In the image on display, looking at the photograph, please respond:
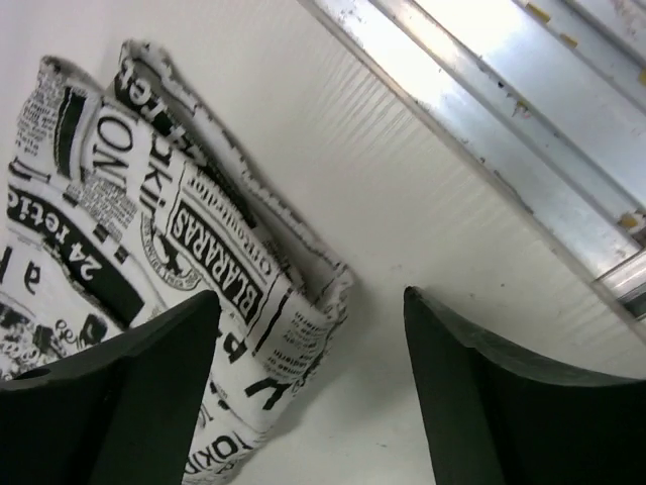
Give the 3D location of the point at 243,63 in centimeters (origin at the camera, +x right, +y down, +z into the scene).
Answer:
(-3.4, -7.6, 16.5)

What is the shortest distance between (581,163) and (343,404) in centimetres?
13.9

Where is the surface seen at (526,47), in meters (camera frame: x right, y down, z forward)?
(0.063, -0.062, 0.123)

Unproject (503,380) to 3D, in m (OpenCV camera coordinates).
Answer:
(0.030, 0.023, 0.067)

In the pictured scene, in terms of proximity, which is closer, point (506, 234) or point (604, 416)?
point (604, 416)

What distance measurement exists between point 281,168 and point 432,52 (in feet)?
0.240

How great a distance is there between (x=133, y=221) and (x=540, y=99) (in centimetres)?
18.4

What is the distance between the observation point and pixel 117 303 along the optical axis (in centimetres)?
21.9

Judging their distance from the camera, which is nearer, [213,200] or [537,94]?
[537,94]

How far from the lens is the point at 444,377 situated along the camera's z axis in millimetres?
100

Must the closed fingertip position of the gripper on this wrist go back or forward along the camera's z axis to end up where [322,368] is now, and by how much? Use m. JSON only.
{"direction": "forward", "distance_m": 0.039}

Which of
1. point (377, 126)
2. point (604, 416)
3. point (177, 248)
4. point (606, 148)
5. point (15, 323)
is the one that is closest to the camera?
point (604, 416)

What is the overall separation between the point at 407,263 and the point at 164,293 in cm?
12.1

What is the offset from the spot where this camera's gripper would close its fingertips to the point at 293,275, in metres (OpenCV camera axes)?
(-0.008, -0.007, 0.021)

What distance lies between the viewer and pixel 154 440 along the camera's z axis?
0.306 ft

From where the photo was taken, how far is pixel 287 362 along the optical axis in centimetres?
14.9

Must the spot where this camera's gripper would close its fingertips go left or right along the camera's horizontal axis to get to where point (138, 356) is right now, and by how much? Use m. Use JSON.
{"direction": "left", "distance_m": 0.035}

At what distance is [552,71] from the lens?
122mm

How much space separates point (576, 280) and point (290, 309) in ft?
0.315

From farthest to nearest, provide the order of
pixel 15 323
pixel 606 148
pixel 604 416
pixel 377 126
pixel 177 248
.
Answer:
pixel 15 323 > pixel 177 248 > pixel 377 126 > pixel 606 148 > pixel 604 416

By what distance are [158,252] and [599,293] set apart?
0.597ft

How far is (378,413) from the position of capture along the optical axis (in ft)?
0.587

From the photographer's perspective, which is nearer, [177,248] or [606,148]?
[606,148]

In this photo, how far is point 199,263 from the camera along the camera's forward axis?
6.85 inches

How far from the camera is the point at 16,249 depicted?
0.252 metres

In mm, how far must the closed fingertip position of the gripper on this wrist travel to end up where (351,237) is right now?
31

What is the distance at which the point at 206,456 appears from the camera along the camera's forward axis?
0.197 meters
